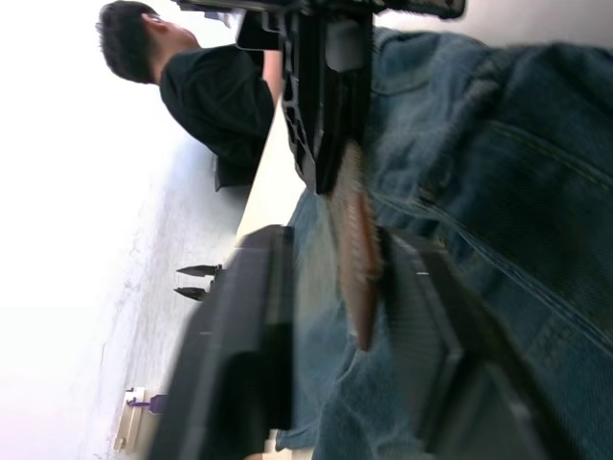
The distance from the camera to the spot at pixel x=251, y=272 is 3 inches.
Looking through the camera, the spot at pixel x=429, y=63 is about 10 inches away.
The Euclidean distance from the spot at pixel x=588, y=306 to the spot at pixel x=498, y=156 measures 3 inches.
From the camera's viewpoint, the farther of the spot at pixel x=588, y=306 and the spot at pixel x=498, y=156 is the spot at pixel x=498, y=156.
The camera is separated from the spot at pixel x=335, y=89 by 5 inches.
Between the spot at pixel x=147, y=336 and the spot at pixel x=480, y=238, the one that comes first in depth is the spot at pixel x=480, y=238.
